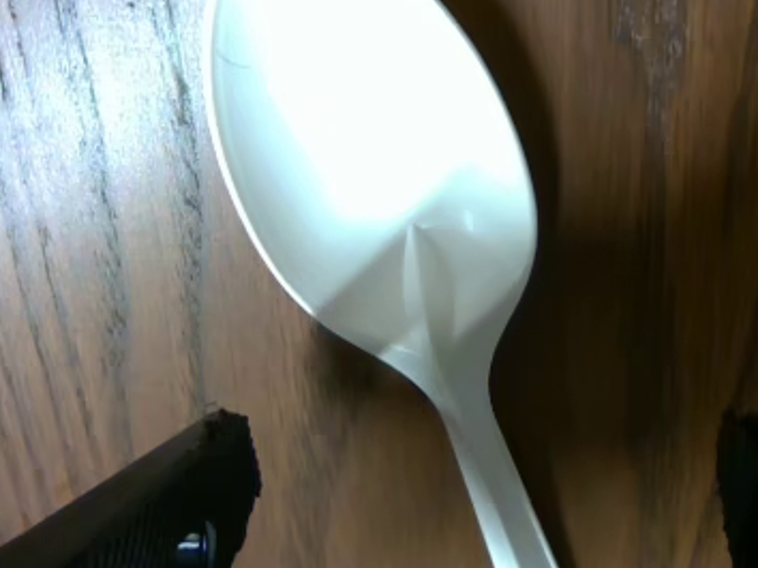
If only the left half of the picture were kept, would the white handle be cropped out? Yes.
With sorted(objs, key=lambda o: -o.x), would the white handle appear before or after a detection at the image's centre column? Before.
